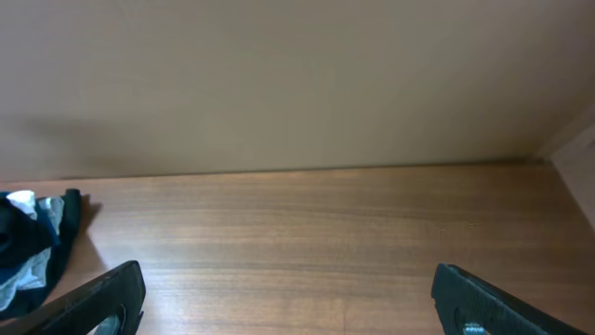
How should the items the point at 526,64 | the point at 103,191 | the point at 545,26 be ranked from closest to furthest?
1. the point at 545,26
2. the point at 526,64
3. the point at 103,191

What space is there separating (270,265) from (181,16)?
1.472ft

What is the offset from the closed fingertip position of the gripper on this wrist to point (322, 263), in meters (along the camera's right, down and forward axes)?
(0.053, 0.153, 0.488)

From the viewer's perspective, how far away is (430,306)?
0.52m

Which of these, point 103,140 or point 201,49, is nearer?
point 201,49

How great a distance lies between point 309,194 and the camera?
2.225 feet

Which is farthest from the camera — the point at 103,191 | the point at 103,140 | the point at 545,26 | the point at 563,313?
the point at 103,191

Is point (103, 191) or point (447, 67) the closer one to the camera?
point (447, 67)

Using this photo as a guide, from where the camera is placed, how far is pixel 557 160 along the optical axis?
649 mm

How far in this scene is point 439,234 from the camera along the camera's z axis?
59.8cm

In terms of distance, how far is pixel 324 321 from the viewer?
0.52 m

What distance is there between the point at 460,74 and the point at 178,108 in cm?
48.2

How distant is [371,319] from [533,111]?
0.47 m

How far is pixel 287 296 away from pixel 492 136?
20.08 inches

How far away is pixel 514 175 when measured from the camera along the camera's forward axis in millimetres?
664

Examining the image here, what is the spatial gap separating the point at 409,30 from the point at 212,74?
0.30 metres

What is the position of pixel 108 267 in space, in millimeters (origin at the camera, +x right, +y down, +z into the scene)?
(-383, 208, 615)

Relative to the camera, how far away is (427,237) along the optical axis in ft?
1.96

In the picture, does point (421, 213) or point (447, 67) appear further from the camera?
point (421, 213)

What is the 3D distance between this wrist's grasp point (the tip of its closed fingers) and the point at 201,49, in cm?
42.1

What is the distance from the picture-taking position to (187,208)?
26.84 inches

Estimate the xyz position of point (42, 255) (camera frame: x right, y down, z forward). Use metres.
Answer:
(-0.497, 0.175, 0.588)

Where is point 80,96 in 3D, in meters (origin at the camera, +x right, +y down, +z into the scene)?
(-0.375, -0.123, 0.523)

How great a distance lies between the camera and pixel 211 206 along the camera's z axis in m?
0.68

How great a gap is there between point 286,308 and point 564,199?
2.000ft

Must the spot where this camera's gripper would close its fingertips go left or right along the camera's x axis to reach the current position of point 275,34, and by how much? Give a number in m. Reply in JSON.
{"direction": "left", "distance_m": 0.026}

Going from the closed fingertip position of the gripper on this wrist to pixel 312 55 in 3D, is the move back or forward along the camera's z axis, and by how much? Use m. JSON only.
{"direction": "forward", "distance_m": 0.350}
